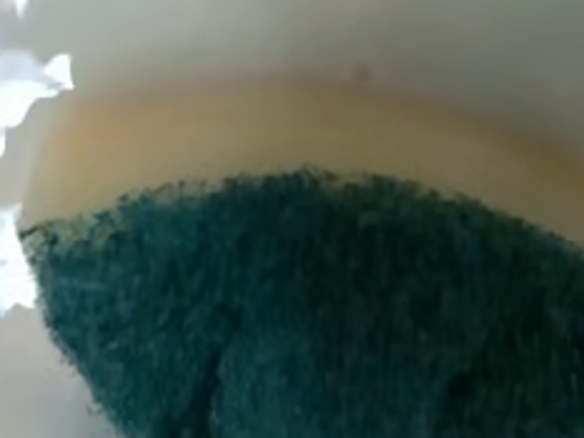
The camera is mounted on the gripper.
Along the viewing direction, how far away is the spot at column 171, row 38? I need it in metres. about 0.082 m
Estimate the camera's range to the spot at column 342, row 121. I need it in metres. about 0.081 m
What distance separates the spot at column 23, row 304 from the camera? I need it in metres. about 0.089 m
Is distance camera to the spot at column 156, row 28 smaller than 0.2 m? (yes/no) yes
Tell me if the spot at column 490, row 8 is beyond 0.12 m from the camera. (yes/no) no
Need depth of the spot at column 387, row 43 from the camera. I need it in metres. about 0.082 m
